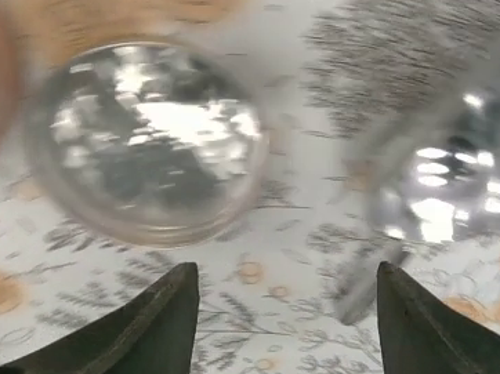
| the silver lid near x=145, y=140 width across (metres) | 0.087 |
